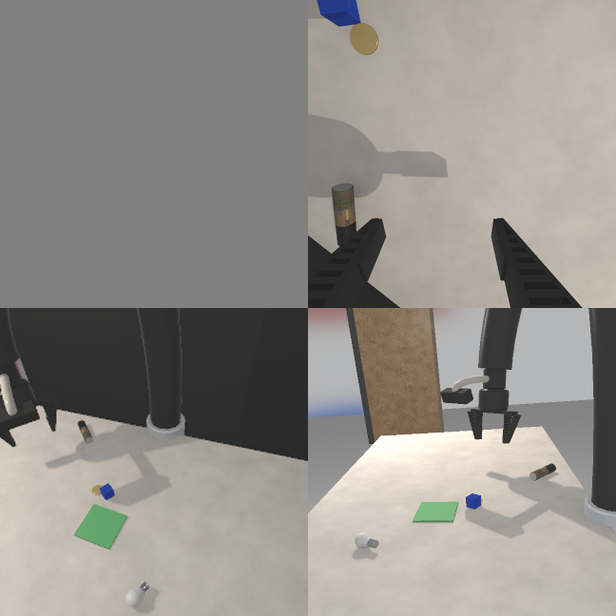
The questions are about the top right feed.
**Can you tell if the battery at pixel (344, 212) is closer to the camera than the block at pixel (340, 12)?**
No

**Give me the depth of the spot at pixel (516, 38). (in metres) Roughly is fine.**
Its depth is about 0.14 metres.

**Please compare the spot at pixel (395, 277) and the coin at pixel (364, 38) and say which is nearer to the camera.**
The coin at pixel (364, 38), I think.

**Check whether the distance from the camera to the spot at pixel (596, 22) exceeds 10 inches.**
No

